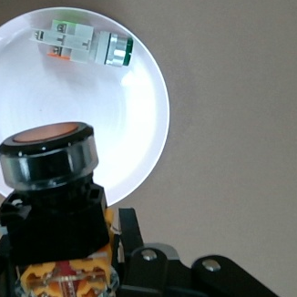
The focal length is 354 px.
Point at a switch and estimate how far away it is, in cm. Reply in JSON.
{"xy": [47, 183], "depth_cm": 11.4}
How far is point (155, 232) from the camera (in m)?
0.341
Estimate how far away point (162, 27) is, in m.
0.313
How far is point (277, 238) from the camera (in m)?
0.340
